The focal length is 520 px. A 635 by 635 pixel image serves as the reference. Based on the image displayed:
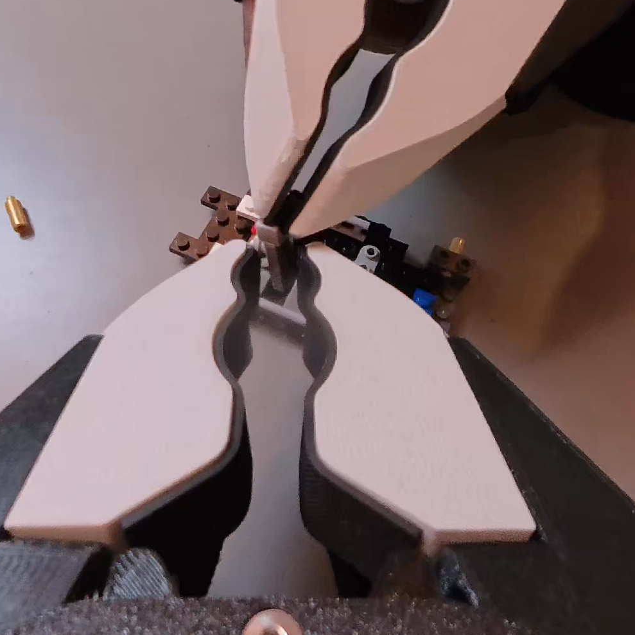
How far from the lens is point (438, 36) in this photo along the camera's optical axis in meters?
0.110

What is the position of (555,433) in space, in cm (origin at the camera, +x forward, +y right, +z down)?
(8.0, 3.4, 1.6)

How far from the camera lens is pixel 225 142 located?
0.715 ft

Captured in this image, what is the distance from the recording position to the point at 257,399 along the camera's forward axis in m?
0.175

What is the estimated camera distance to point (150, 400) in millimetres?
79

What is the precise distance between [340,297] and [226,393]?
34 millimetres

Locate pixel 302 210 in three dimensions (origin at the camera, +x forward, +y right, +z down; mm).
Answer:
(116, -4, -25)

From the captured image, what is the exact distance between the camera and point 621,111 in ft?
0.787

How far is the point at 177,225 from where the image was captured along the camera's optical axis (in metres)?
0.199

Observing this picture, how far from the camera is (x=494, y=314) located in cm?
19.6

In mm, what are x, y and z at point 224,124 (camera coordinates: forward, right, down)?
(222, -43, -87)

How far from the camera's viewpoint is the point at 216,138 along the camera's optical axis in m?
0.219

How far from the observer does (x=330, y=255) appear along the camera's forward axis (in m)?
0.118
